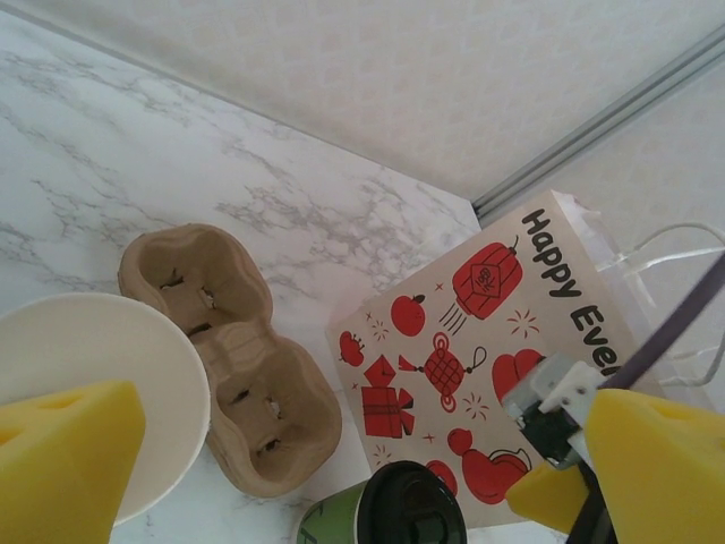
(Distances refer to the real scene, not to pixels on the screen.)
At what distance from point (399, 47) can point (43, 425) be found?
587 mm

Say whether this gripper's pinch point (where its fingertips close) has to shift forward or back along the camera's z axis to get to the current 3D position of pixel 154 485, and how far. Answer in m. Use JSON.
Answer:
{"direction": "forward", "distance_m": 0.067}

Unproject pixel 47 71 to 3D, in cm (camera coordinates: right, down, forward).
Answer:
(-28.7, -18.1, 40.1)

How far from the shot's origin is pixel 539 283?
315 millimetres

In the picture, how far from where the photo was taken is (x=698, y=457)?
0.065 m

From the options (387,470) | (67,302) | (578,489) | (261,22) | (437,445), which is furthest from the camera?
(261,22)

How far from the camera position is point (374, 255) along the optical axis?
1.958 ft

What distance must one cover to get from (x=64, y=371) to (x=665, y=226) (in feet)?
2.657

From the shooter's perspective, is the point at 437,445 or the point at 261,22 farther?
the point at 261,22

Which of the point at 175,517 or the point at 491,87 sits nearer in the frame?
the point at 175,517

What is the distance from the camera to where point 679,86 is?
27.74 inches

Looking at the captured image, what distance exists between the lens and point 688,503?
66 mm

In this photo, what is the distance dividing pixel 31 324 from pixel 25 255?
19.8 cm

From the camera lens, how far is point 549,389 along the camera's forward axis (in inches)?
7.63

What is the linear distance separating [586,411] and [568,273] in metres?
0.139

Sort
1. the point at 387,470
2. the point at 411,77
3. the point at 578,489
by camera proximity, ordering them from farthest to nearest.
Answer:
the point at 411,77, the point at 387,470, the point at 578,489

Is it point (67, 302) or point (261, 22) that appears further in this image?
point (261, 22)

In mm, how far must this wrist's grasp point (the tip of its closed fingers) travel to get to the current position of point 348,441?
356

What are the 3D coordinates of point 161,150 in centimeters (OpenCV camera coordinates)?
(-20.1, -12.1, 44.5)

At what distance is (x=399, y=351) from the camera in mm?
402

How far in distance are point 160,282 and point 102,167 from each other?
0.429 ft

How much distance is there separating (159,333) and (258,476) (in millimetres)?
151

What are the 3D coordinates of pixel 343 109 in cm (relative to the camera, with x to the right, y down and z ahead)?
(-2.5, -23.0, 63.4)

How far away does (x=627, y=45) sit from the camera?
644 mm

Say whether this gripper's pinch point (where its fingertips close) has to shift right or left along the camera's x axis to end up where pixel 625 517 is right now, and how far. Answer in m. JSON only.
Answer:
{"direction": "right", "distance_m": 0.048}

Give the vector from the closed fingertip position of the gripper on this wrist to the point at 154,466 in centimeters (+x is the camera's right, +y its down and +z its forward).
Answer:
(-7.9, 4.4, 7.0)

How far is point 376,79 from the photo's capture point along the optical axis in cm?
59.9
